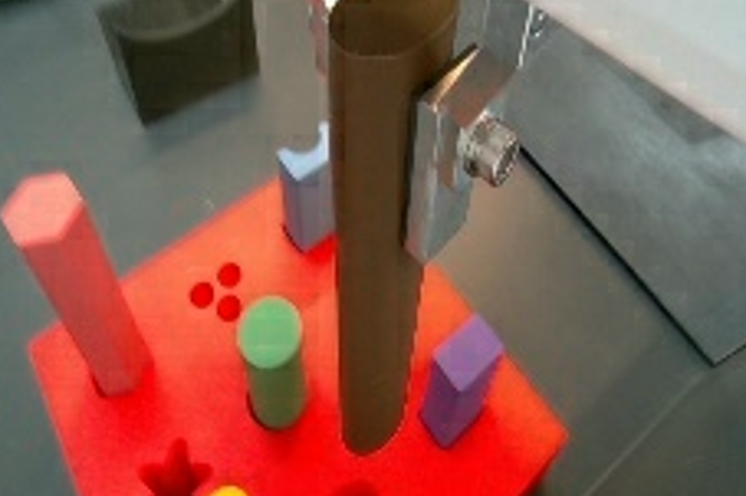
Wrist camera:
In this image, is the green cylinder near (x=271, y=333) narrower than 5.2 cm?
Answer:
Yep.
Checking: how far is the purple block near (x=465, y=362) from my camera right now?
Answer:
25 cm.
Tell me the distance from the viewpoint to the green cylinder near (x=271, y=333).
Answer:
26 cm.
